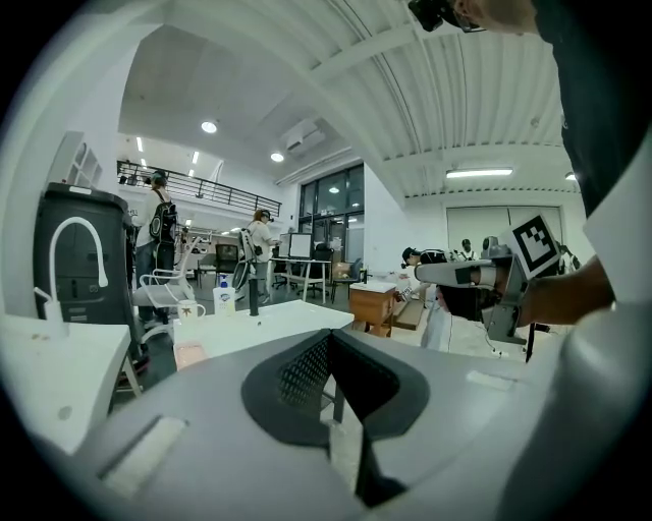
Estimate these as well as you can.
- Range to the bottle near (222, 297)? Roughly is fine.
- It's 0.5 meters away.
- Report the depth difference of pixel (239, 151) with respect to pixel (307, 246). Roughly is fine.
- By about 2.3 meters.
- Distance between the bottle near (222, 297) and pixel (307, 246) please
Roughly is fine.
- It's about 2.1 meters.
